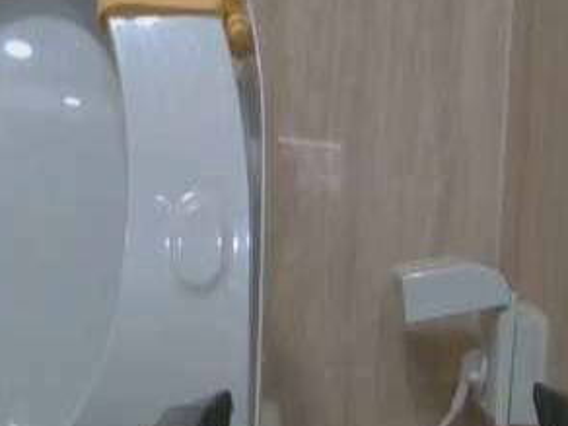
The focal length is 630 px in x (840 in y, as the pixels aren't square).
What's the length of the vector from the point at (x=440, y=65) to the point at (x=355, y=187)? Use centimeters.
15.6 centimeters

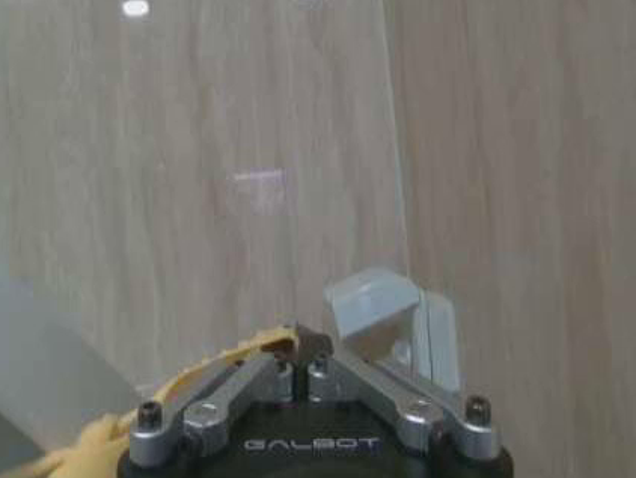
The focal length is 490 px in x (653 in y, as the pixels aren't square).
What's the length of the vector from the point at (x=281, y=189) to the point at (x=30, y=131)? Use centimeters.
35.9 centimeters

